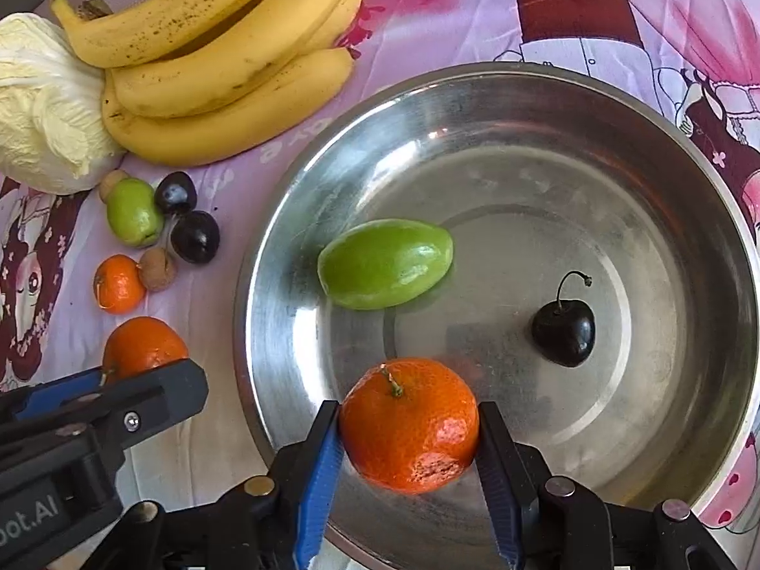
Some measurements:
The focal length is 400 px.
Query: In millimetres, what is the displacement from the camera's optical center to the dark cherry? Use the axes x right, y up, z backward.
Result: [65, -11, -150]
